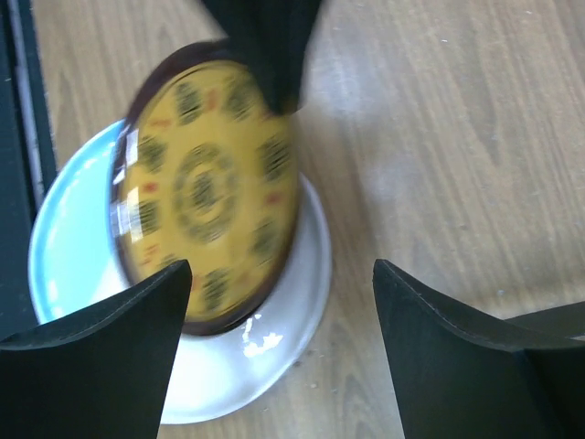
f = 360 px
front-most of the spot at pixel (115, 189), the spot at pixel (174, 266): the spot at pixel (174, 266)
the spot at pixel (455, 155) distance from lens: 238 millimeters
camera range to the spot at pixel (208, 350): 233 millimeters
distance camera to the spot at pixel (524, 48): 237 millimeters
